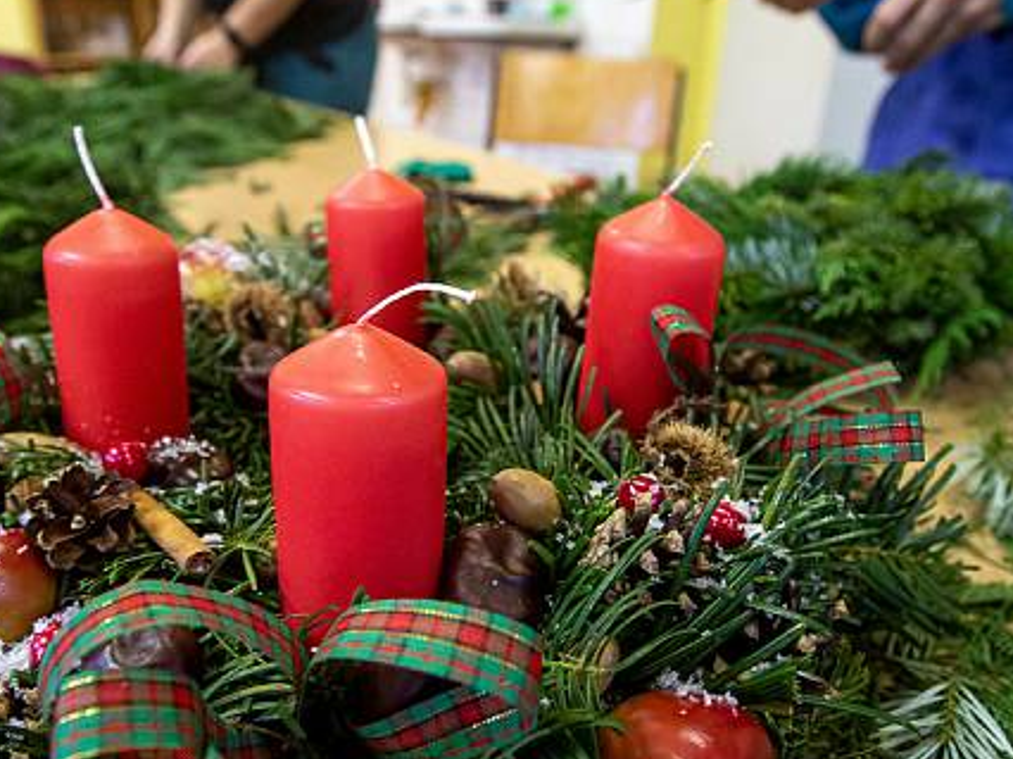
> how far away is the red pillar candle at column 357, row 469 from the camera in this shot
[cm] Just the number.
28.9
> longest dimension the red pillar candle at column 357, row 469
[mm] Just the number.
73
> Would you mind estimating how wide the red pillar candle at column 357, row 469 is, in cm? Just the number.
4.5
